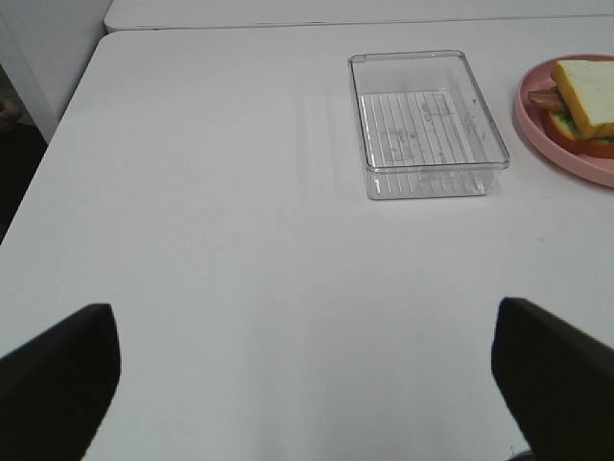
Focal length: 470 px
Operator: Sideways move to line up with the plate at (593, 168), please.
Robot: 28.2cm to the right.
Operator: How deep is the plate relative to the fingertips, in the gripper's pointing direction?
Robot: Close to 33.8cm.
